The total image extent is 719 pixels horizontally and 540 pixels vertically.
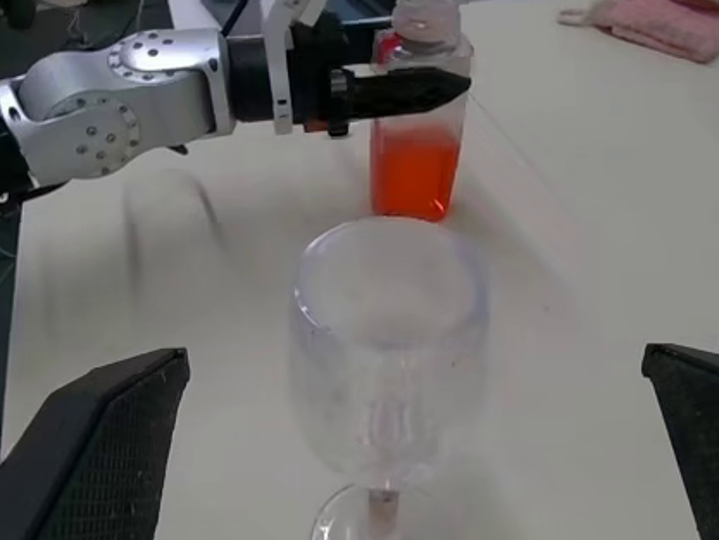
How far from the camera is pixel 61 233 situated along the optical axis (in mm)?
460

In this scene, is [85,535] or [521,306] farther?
[521,306]

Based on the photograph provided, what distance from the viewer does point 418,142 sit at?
1.408ft

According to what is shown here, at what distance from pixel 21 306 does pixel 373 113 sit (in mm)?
243

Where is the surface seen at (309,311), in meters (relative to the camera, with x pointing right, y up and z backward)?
(-0.015, -0.012, -0.196)

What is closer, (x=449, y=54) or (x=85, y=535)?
(x=85, y=535)

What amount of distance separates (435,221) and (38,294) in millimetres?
263

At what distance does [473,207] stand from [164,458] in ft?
1.37

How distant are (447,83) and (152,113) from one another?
0.17m

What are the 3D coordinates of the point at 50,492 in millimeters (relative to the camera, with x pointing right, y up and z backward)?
(-29, -21, -61)

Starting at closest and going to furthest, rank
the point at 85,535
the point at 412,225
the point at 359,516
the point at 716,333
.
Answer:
the point at 85,535, the point at 412,225, the point at 359,516, the point at 716,333

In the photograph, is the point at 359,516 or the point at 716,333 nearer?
the point at 359,516

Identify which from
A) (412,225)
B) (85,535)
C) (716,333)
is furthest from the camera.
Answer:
(716,333)

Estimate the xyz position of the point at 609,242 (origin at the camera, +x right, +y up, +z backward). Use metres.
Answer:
(0.169, 0.018, -0.464)

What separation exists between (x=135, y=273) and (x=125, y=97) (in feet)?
0.39

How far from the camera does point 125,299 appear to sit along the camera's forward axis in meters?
0.42

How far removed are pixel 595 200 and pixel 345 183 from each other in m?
0.18

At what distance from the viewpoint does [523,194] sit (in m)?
0.50

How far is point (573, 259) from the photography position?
450 millimetres

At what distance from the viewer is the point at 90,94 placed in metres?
0.35

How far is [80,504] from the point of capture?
6.4 cm

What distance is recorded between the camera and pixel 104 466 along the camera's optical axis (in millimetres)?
70

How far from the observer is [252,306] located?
41.4 centimetres
